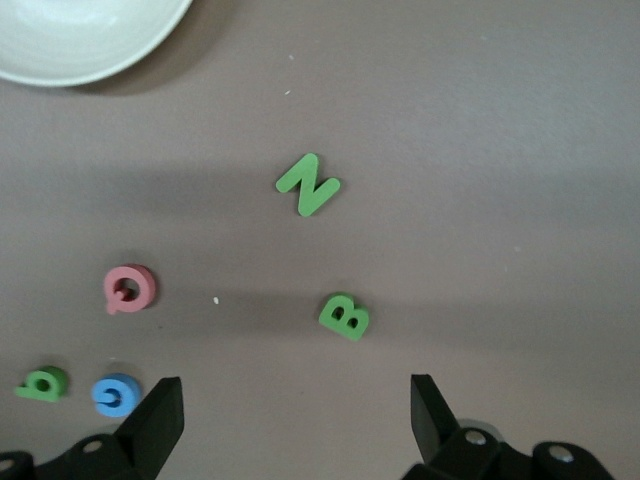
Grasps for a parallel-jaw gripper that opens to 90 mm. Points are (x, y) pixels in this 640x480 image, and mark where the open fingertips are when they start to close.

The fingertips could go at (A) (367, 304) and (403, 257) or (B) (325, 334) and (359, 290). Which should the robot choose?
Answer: B

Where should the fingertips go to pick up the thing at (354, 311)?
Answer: [[328, 341], [363, 285]]

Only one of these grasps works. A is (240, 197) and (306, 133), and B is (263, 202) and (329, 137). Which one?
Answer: B

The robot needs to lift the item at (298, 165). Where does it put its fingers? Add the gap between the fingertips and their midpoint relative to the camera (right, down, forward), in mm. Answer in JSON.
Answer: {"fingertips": [[284, 126], [331, 240]], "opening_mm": 77, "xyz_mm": [-9, -36, 245]}

